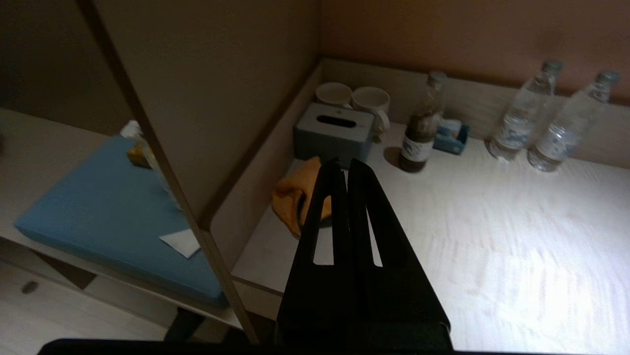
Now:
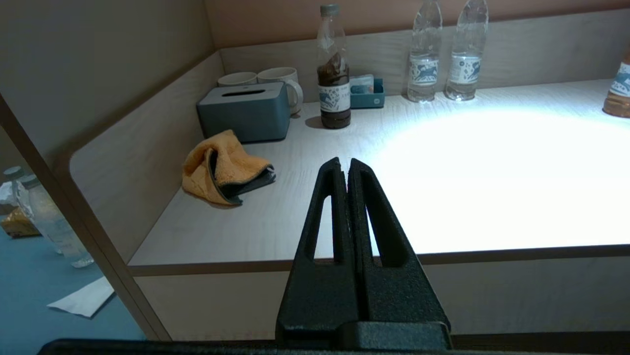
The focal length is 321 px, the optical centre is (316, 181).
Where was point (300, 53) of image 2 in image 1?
[398, 81]
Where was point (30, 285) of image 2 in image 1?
[147, 214]
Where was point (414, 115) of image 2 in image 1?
[487, 176]
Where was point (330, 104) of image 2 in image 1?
[410, 154]
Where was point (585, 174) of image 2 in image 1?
[612, 312]
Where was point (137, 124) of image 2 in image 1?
[251, 171]
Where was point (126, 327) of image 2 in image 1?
[211, 275]
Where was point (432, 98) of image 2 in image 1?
[512, 157]
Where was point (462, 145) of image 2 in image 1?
[516, 234]
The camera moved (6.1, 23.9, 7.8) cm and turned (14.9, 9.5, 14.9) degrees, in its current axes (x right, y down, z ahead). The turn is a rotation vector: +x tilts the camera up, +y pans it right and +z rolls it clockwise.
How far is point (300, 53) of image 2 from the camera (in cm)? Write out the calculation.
Same point in image 1: (398, 81)
Lens distortion: small
Corrected for the turn = (398, 81) rotated by (-14.9, -9.5, -14.9) degrees = (325, 158)
Shift in y = 158 − 53 = 105 px
Pixels from centre = 158 − 181 = -23 px
Depth = (focal length × move down − pixels from centre × move ahead) / shift = (321 × 23.9 − (-23) × 7.8) / 105 = (7671.9 − (-179.4)) / 105 = 7851.3 / 105 = 74.8 cm
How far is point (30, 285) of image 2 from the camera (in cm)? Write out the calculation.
Same point in image 1: (147, 214)
Lens distortion: small
Corrected for the turn = (147, 214) rotated by (-14.9, -9.5, -14.9) degrees = (82, 372)
Shift in y = 372 − 285 = 87 px
Pixels from centre = 372 − 181 = 191 px
Depth = (focal length × move down − pixels from centre × move ahead) / shift = (321 × 23.9 − 191 × 7.8) / 87 = (7671.9 − 1489.8) / 87 = 6182.1 / 87 = 71.1 cm
